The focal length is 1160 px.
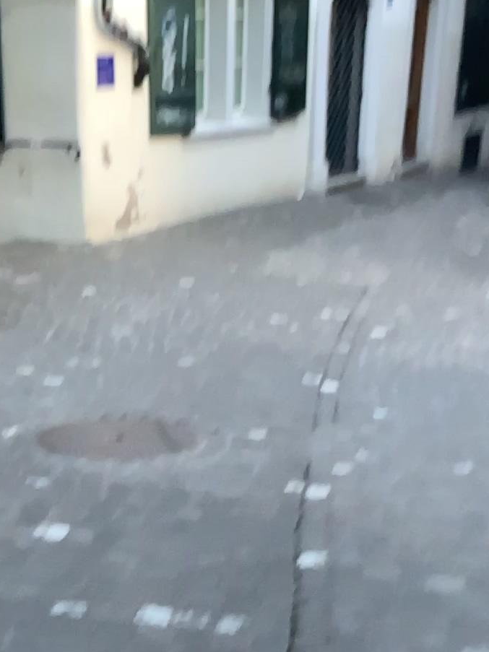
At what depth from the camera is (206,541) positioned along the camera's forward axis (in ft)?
12.4

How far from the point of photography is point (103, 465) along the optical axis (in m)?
4.52

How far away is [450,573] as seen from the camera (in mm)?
3526

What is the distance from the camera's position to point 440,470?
4645mm

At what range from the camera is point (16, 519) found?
12.7 ft

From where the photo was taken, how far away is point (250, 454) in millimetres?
4818

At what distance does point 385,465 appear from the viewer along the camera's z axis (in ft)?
15.5

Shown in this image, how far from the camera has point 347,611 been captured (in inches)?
127
